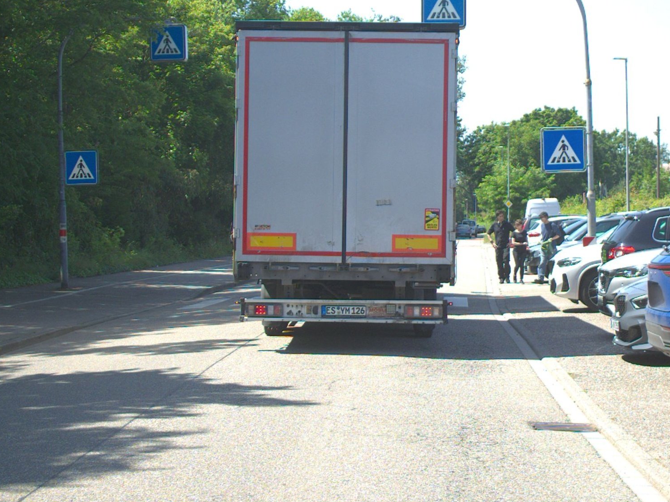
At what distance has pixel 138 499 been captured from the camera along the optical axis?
27.6ft

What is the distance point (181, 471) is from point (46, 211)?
107 feet

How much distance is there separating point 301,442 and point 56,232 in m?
32.6

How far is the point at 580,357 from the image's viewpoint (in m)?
17.3

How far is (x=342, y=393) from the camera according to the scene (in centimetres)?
1376

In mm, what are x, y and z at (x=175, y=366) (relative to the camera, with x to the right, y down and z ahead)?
(-1685, 1219, 16299)

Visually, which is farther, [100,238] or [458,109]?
[100,238]

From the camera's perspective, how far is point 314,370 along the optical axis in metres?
15.7

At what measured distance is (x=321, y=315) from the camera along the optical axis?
17.6m

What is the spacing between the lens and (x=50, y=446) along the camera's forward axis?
10.4m

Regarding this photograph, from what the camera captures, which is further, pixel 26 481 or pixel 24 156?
pixel 24 156

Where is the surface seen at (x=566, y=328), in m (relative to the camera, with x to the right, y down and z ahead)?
(3.32, 1.10, 22.07)

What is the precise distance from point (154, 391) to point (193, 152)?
156ft

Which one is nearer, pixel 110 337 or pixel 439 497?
pixel 439 497

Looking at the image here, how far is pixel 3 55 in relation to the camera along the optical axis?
3631 centimetres

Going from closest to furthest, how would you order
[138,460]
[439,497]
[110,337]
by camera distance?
[439,497] → [138,460] → [110,337]

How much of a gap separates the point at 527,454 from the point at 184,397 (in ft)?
13.2

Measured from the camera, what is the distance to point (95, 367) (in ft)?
54.4

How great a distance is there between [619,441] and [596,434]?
533 millimetres

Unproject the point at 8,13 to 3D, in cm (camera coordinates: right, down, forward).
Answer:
(-664, -480, 3132)

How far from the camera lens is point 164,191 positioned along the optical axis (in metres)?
57.1

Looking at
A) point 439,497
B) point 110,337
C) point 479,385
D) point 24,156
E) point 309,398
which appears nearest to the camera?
point 439,497

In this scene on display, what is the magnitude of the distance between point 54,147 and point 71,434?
29.8 m
